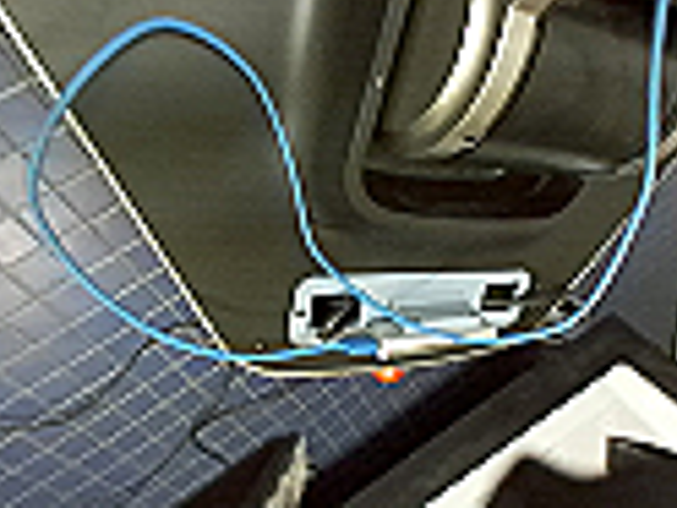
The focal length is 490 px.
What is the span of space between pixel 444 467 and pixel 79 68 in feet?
2.71

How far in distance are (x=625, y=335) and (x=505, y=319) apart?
62.5 centimetres

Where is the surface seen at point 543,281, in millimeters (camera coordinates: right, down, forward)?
(190, 25, 444)

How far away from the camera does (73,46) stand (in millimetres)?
221

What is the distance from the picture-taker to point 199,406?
31.30 inches

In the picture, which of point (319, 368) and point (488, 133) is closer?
point (488, 133)

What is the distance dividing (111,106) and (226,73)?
0.06 metres

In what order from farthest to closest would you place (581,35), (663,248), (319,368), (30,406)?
(663,248) → (30,406) → (319,368) → (581,35)

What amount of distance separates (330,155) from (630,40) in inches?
6.43

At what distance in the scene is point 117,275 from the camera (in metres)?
0.64

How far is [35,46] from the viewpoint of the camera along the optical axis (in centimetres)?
21.5

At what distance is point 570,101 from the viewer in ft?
0.78

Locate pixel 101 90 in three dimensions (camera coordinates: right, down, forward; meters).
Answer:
(-0.108, -0.075, 0.229)

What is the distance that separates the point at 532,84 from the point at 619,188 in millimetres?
262

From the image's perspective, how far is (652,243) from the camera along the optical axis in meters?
1.20

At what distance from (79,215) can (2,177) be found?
0.270 feet

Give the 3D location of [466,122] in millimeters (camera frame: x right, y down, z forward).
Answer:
(61, -62, 230)

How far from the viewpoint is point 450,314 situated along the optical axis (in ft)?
1.22

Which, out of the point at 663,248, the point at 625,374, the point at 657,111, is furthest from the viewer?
the point at 663,248

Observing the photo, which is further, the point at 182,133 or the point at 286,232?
the point at 286,232

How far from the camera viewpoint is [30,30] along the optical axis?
0.696 ft

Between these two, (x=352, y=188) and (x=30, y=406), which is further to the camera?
(x=30, y=406)

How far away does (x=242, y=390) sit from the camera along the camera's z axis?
82.0cm
